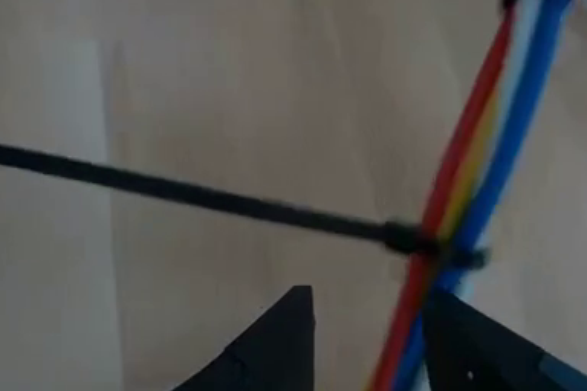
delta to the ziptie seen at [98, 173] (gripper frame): 8.0 cm to the left, 1.3 cm up, 5.8 cm forward
